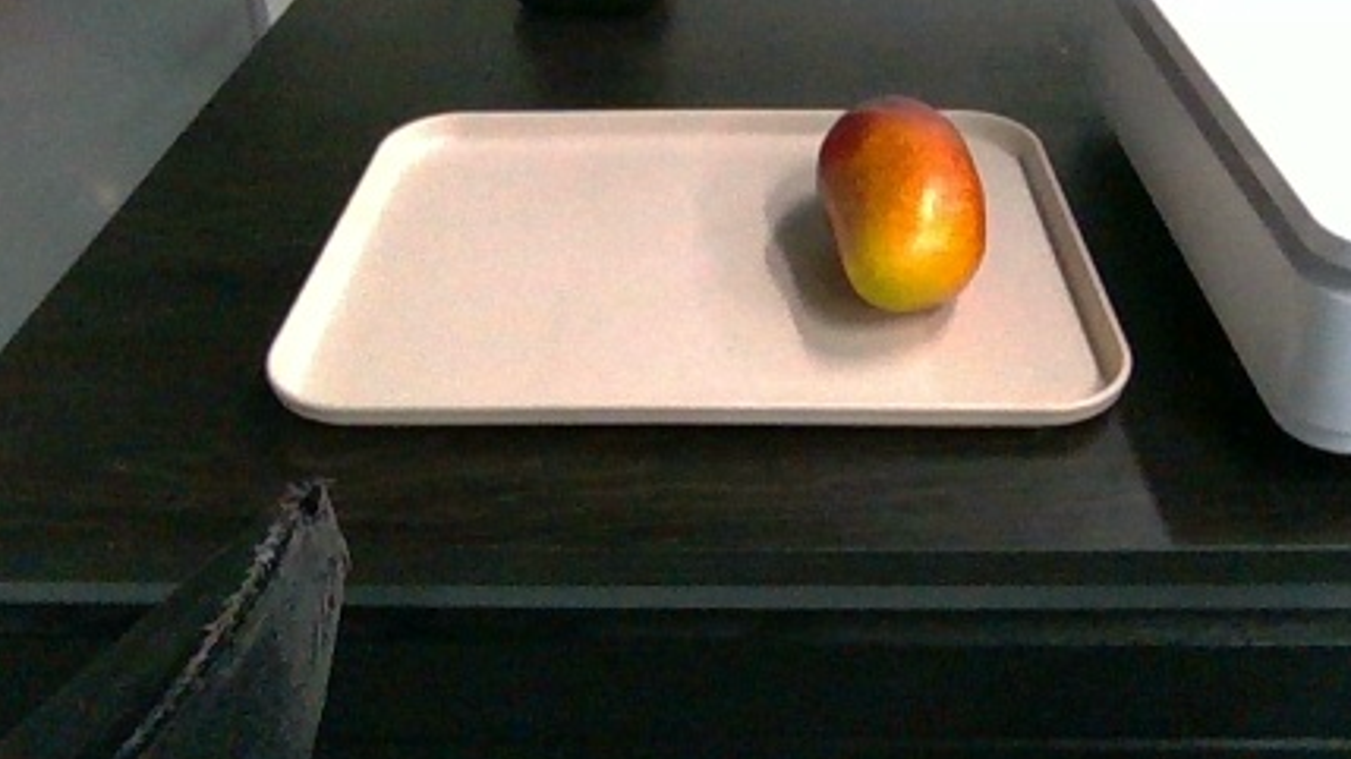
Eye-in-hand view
Operator: Let me know whether the mango exceeds 30 millimeters in width.
[A] No
[B] Yes
Robot: B
Operator: Please report the distance between the lens and the mango.
[A] 980 millimeters
[B] 467 millimeters
[C] 2056 millimeters
[D] 4313 millimeters
Robot: B
